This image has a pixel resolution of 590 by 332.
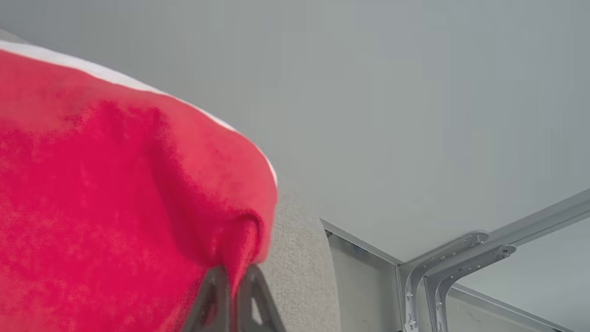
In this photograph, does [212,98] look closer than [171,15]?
No

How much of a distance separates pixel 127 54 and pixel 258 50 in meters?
0.186

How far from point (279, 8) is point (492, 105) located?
320 mm

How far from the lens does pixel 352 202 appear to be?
751 mm

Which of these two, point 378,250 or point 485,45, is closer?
point 485,45

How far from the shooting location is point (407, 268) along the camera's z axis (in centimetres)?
85.1

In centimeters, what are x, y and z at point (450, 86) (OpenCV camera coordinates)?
(20.1, -10.0, 57.5)

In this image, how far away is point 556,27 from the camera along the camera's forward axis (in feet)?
1.698

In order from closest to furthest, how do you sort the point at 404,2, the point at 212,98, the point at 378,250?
1. the point at 404,2
2. the point at 212,98
3. the point at 378,250

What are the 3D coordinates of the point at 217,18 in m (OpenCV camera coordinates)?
(-0.100, -0.183, 0.511)

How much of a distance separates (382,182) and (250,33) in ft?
1.117

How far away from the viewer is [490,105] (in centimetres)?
59.5

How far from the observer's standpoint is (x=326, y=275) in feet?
0.840

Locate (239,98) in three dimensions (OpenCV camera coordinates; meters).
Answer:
(-0.086, -0.100, 0.595)

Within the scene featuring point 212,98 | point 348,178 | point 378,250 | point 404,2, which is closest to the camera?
point 404,2

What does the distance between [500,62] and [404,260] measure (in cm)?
46.9

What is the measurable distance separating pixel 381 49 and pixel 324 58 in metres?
0.070

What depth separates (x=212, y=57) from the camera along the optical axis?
1.799 feet

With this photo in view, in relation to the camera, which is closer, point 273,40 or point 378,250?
point 273,40

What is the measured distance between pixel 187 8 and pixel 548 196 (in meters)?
0.647

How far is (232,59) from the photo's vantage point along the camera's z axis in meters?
0.550

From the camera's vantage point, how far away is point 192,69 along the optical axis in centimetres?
56.0

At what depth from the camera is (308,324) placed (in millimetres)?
210
